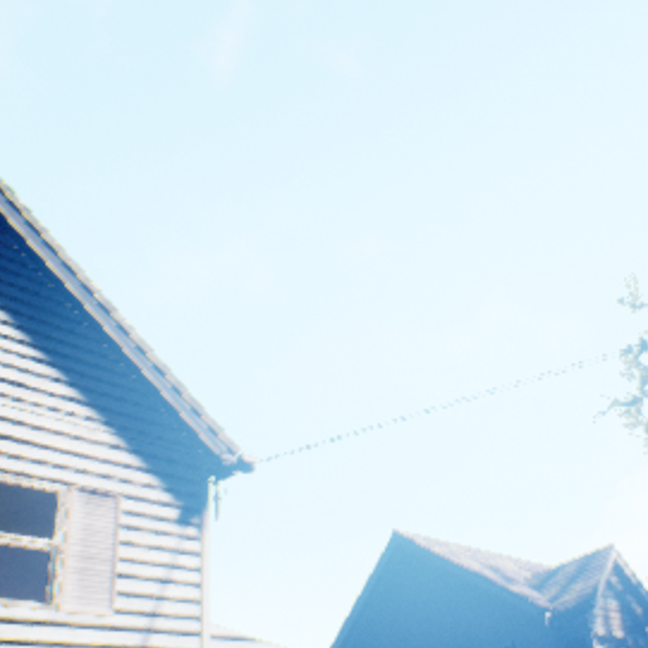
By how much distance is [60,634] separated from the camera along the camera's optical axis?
9482mm

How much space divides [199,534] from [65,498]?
198 cm

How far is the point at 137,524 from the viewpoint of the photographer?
10882 millimetres

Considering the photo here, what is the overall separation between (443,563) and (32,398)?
18349mm

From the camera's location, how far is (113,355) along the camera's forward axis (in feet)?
39.7

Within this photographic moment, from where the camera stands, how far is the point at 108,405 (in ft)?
38.0

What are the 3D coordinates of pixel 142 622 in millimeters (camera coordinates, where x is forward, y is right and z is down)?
(10194, -2198, 3866)

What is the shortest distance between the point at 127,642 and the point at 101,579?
2.75 feet

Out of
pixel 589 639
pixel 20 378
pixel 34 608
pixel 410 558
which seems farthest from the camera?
pixel 410 558

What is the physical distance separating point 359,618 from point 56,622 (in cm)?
2079

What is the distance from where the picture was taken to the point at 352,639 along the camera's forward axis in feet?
92.9

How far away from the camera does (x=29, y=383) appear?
10948mm

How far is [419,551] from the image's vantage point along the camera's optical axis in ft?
87.6

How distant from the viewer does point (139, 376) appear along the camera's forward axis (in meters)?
12.1

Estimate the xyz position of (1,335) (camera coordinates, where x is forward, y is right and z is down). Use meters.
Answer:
(11.05, -4.05, 0.22)

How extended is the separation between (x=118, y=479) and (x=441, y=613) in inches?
707

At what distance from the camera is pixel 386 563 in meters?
27.8

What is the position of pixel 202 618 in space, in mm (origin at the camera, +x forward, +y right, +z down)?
(10763, -1553, 4071)

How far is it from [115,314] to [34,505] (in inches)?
127

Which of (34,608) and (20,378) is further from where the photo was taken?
(20,378)

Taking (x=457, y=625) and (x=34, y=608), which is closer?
(x=34, y=608)

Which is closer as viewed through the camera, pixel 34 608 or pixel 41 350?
pixel 34 608

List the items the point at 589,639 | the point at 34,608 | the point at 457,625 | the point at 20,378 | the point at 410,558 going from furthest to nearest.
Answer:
the point at 410,558 → the point at 457,625 → the point at 589,639 → the point at 20,378 → the point at 34,608
